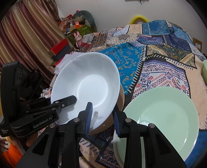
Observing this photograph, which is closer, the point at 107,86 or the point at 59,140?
the point at 59,140

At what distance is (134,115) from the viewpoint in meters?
0.140

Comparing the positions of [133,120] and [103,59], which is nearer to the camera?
[133,120]

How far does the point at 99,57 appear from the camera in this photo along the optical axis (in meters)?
0.143

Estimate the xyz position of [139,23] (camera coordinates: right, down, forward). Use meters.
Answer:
(0.680, -1.121, 0.983)

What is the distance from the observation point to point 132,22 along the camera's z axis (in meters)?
1.020

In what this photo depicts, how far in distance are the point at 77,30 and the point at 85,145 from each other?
62.31 inches

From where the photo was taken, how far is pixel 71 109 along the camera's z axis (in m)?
0.161

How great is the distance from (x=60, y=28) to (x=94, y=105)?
1907 millimetres

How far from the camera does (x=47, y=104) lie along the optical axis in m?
0.150

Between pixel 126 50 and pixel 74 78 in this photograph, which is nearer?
pixel 74 78

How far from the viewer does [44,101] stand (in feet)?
0.499

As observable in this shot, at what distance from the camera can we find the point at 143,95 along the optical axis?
148 millimetres

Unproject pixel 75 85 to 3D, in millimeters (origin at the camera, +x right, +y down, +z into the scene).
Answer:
(-60, -1, 184)

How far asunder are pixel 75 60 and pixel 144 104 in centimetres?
17.5

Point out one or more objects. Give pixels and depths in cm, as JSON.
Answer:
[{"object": "pale green plates", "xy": [161, 116], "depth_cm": 12.0}]

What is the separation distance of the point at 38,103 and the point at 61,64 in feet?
2.225

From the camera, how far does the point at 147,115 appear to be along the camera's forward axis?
0.134m
